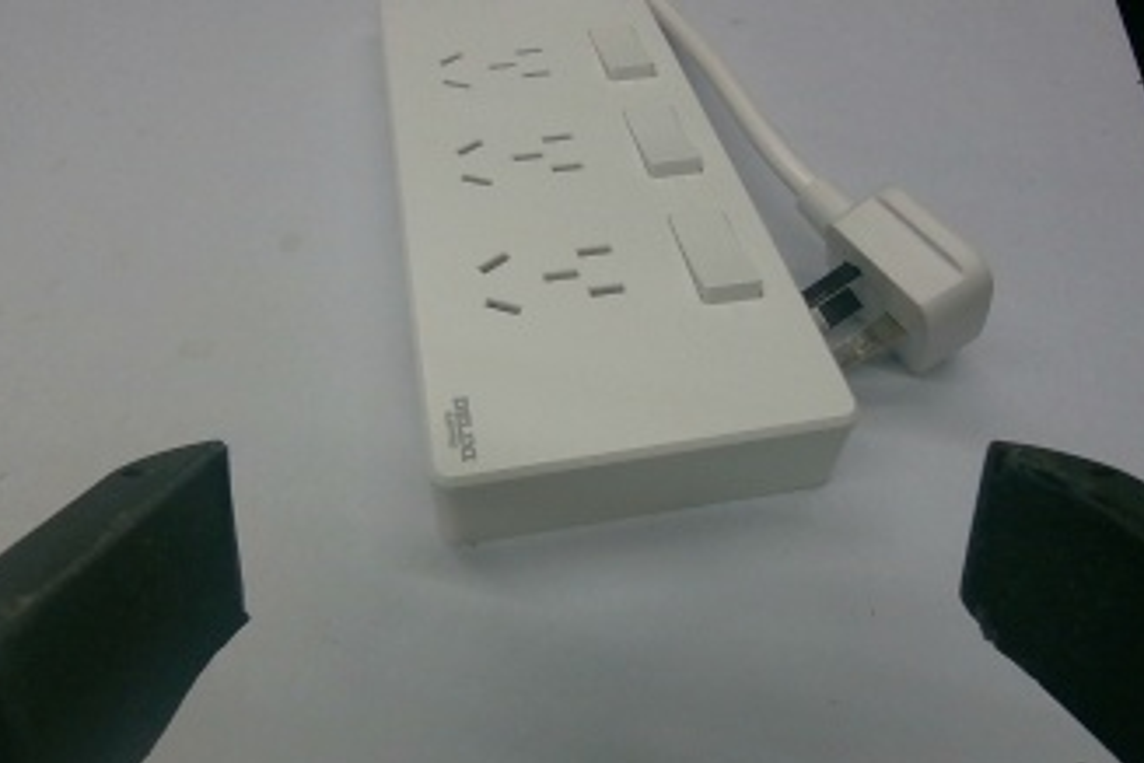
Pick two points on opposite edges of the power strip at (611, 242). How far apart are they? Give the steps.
Actual size: about 8.3 cm
Edges: (410, 273), (759, 220)
Apparent size = sqrt((759 - 410)^2 + (273 - 220)^2) = 353 px
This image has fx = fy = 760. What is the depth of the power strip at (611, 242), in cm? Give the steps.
Depth = focal length * actual size / apparent size = 760 * 8.3 / 353 = 17.9 cm
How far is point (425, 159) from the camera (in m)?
0.198
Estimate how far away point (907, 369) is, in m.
0.187
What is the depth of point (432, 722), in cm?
14.1
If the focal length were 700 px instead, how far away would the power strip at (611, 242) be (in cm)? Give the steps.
Depth = focal length * actual size / apparent size = 700 * 8.3 / 353 = 16.5 cm
